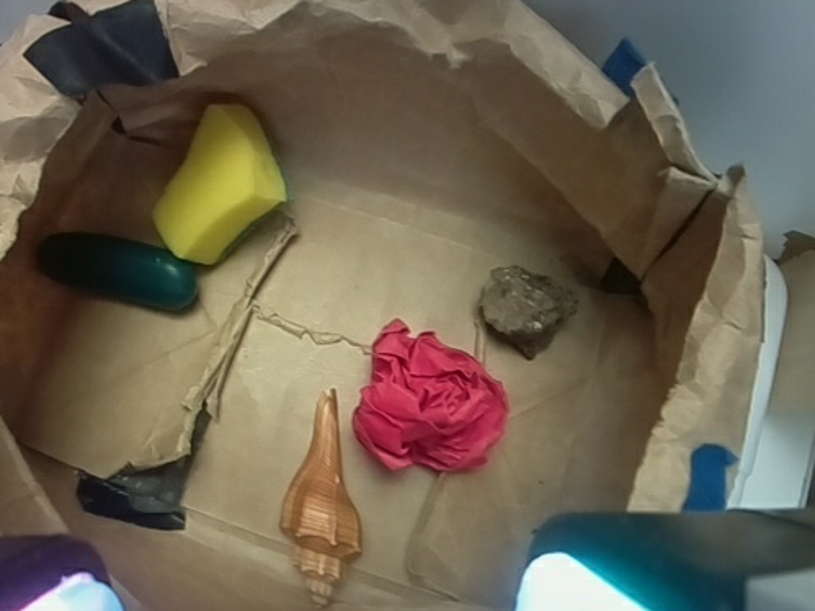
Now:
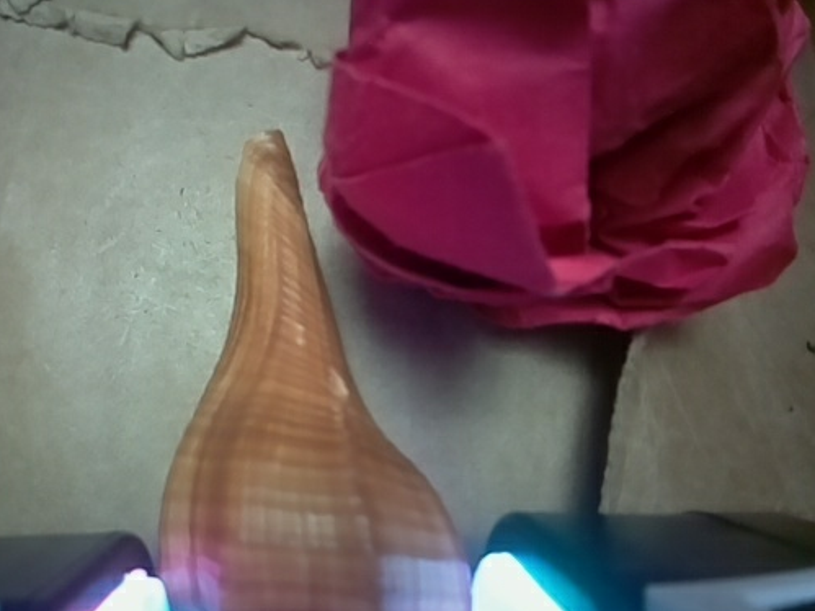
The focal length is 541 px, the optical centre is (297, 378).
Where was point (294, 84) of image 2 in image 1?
[355, 359]
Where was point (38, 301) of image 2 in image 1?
[261, 422]
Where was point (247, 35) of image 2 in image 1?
[342, 338]
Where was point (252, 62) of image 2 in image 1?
[342, 349]
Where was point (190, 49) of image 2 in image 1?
[322, 341]
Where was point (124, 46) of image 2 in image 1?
[300, 337]
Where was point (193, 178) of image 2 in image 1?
[316, 389]
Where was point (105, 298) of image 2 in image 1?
[282, 425]
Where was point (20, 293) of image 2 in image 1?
[256, 418]
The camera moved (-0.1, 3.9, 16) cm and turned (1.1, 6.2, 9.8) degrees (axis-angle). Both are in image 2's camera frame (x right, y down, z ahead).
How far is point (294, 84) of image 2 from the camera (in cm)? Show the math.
Same point in image 1: (355, 359)
Lens distortion: small
Without the rotation = (355, 359) rotated by (-1.1, -6.2, -9.8) degrees = (293, 365)
Parallax in y = 365 − 84 = 281 px
Pixels from centre = 365 − 378 = -13 px
Depth = (focal length × move down − pixels from centre × move ahead) ÷ parallax = (541 × 3.9 − (-13) × 16) ÷ 281 = (2109.9 − (-208)) ÷ 281 = 2317.9 ÷ 281 = 8.2 cm
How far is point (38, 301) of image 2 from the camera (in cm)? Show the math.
Same point in image 1: (261, 422)
Lens distortion: small
Without the rotation = (261, 422) rotated by (-1.1, -6.2, -9.8) degrees = (211, 444)
Parallax in x = 211 − 38 = 173 px
Pixels from centre = 211 − 297 = -86 px
Depth = (focal length × move right − pixels from centre × move ahead) ÷ parallax = (541 × (-0.1) − (-86) × 16) ÷ 173 = (-54.1 − (-1376)) ÷ 173 = 1321.9 ÷ 173 = 7.6 cm
